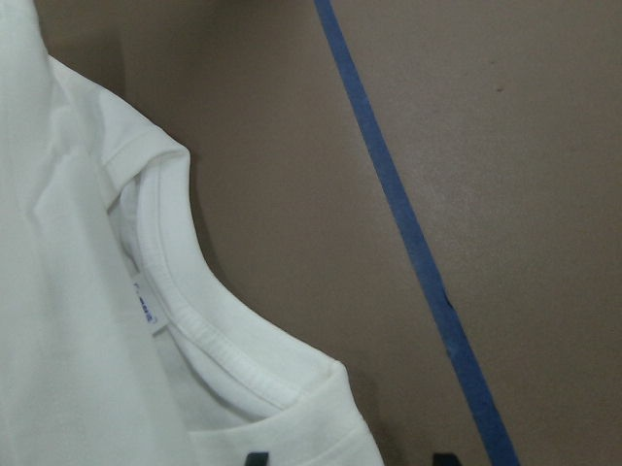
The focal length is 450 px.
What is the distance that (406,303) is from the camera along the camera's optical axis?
198mm

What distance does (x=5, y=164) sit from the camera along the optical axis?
210 millimetres

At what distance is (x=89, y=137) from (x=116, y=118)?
0.058 ft

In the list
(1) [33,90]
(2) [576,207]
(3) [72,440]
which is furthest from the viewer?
(1) [33,90]

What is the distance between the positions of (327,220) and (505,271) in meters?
0.09

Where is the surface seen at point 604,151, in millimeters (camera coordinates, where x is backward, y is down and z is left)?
(-219, -39, -143)

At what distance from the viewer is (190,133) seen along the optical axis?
26.0cm

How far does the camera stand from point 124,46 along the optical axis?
11.93 inches

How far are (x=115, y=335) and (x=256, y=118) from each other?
0.459 ft

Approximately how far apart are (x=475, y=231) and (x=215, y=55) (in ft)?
0.64

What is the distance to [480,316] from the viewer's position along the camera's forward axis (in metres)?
0.19

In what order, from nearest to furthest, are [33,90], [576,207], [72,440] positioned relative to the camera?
[72,440]
[576,207]
[33,90]

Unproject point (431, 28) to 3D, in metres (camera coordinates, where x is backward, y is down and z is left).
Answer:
(-0.272, -0.123, -0.072)

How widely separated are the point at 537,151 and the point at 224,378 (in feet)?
0.60

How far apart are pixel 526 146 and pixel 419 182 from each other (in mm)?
57

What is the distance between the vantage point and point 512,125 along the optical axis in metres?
0.23

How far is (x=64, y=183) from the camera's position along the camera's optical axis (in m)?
0.21

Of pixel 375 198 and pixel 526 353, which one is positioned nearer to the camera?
pixel 526 353

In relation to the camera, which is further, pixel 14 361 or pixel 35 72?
pixel 35 72

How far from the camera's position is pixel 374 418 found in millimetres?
178

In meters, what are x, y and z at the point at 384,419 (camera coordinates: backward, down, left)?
(-0.177, 0.074, -0.028)

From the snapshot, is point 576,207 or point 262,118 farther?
point 262,118

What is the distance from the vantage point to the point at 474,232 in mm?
209
